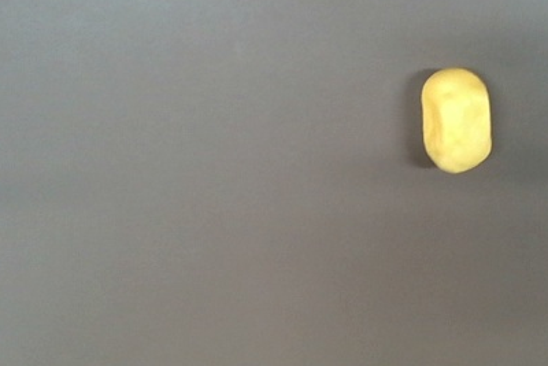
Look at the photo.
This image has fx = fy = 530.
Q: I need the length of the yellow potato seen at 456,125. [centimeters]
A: I'd say 8.8 cm.
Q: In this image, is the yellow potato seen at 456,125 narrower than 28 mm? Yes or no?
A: No
